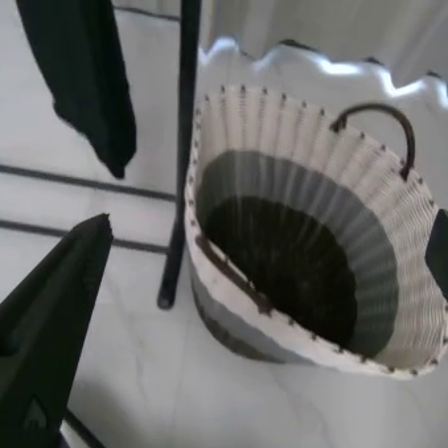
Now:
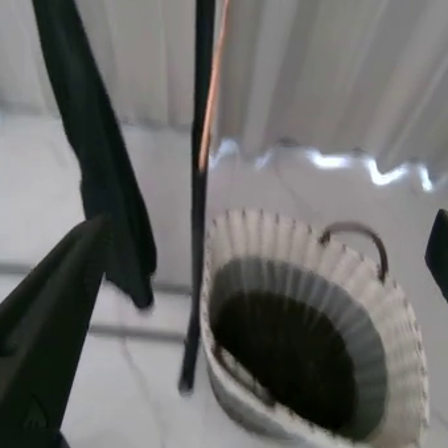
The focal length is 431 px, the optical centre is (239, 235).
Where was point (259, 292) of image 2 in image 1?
[254, 199]
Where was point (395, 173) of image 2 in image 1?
[411, 87]
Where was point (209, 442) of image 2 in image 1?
[190, 360]
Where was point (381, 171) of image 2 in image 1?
[395, 84]
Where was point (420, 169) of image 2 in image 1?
[439, 85]
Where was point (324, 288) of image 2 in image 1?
[330, 193]
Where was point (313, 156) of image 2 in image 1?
[321, 61]
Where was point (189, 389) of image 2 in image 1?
[170, 303]
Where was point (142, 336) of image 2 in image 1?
[118, 242]
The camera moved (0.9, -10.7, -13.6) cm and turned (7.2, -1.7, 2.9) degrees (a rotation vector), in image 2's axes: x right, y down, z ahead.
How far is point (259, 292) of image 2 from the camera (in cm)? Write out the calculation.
Match in image 1: (254, 199)
Lens distortion: small
Corrected for the turn = (254, 199) rotated by (-7.2, 1.7, -2.9) degrees = (266, 252)
Shift in y = 252 − 292 = -40 px
Pixels from centre = 252 − 235 = 17 px
Depth = (focal length × move down − pixels from centre × move ahead) / shift = (431 × (-10.7) − 17 × (-13.6)) / (-40) = (-4611.7 − (-231.2)) / (-40) = -4380.5 / (-40) = 109.5 cm
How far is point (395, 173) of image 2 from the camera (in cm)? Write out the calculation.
Match in image 1: (411, 87)
Lens distortion: small
Corrected for the turn = (411, 87) rotated by (-7.2, 1.7, -2.9) degrees = (413, 135)
Shift in y = 135 − 173 = -38 px
Pixels from centre = 135 − 235 = -100 px
Depth = (focal length × move down − pixels from centre × move ahead) / shift = (431 × (-10.7) − (-100) × (-13.6)) / (-38) = (-4611.7 − 1360) / (-38) = -5971.7 / (-38) = 157.2 cm
